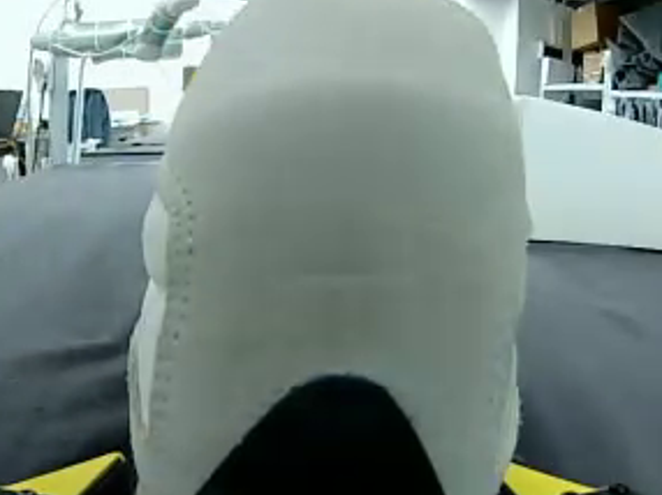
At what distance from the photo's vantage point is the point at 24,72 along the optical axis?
4.157 m

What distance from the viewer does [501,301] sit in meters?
0.068

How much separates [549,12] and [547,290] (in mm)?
5420

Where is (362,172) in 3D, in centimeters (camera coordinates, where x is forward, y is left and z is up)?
(6.2, -0.4, 1.0)

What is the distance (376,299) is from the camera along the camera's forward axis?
0.064m

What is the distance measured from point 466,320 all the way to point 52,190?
0.655 meters

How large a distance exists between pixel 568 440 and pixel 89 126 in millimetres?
3582

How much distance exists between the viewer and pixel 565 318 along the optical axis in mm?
269

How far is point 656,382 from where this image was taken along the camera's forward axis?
0.637 ft

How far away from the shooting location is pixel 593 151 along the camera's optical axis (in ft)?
1.443

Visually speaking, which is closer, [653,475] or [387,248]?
[387,248]

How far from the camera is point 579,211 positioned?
1.507ft

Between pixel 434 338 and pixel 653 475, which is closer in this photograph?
pixel 434 338

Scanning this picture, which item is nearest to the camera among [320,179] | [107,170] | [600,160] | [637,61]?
[320,179]

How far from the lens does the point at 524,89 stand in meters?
4.661

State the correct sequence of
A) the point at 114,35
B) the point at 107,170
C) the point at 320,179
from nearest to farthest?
1. the point at 320,179
2. the point at 107,170
3. the point at 114,35

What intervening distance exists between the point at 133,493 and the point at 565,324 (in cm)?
24.7

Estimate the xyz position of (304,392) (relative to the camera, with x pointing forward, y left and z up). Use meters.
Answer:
(0.064, 0.004, -0.020)

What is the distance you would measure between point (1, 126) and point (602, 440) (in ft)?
7.981

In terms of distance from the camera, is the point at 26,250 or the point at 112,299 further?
the point at 26,250

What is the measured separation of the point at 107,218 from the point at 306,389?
1.385 ft

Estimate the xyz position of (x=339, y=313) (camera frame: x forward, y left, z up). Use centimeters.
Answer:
(6.4, -0.1, -0.9)

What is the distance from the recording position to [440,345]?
0.066 metres
